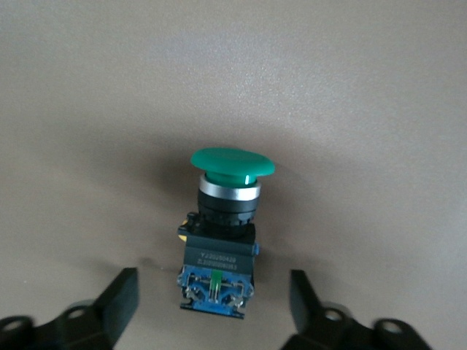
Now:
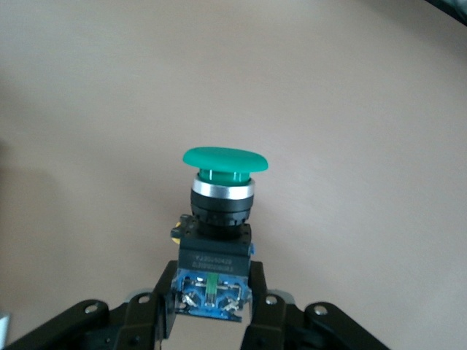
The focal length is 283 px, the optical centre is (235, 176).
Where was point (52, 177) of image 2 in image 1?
out of view
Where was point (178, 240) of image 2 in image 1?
moved
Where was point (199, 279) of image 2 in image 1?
moved
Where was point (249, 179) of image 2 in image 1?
moved
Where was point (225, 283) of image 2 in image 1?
moved
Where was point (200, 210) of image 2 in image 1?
moved
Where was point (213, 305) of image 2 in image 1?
moved
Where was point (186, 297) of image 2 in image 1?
moved
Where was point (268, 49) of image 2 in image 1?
out of view
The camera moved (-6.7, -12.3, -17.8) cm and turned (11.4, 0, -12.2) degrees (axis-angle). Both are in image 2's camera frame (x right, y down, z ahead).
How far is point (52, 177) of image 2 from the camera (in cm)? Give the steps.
In image 1: out of view, so can't triangulate
Depth: about 34.6 cm
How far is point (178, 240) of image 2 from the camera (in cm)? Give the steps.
In image 1: it moved, so can't triangulate
Depth: about 13.5 cm
